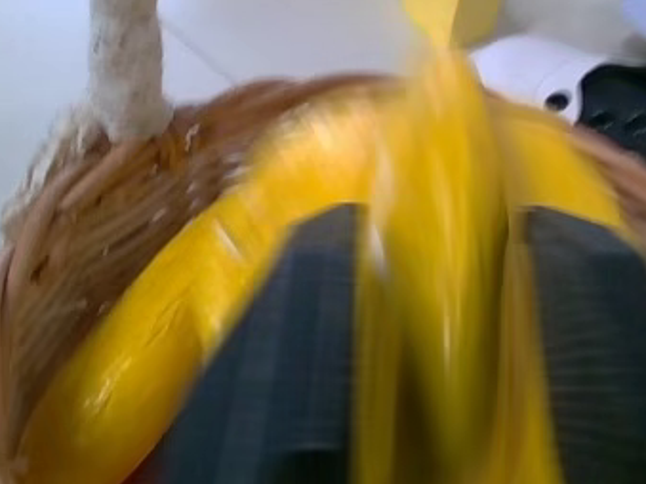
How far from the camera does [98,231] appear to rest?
198mm

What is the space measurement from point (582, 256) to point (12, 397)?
12.7 cm

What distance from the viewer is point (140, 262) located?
0.694ft

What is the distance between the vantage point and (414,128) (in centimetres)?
11.1

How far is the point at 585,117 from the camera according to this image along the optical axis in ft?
0.98

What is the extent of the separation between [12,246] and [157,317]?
3.6 cm

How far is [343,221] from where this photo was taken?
0.298ft

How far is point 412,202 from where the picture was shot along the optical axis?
0.326ft

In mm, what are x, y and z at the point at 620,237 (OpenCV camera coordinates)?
(34, -1, 85)

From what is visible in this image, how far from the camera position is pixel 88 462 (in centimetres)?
17.4

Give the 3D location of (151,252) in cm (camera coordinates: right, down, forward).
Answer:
(-4.7, 0.3, 21.3)

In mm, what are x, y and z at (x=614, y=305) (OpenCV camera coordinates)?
(29, 6, 73)

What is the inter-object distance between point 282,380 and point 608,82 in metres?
0.29

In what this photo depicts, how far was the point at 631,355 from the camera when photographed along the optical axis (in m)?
0.07

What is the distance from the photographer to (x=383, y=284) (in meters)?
0.09
